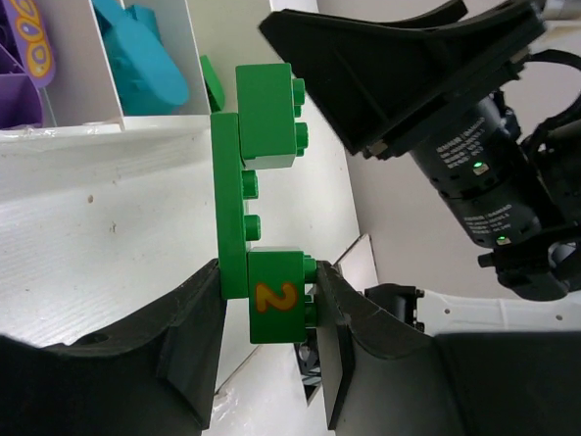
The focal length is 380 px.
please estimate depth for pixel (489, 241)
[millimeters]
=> 252 millimeters
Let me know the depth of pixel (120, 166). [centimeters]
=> 29.6 centimeters
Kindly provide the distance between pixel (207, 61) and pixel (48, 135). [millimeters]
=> 222 millimeters
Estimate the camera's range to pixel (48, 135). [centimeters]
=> 16.0 centimeters
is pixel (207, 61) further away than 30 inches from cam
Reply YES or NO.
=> NO
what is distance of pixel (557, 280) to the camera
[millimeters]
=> 258 millimeters
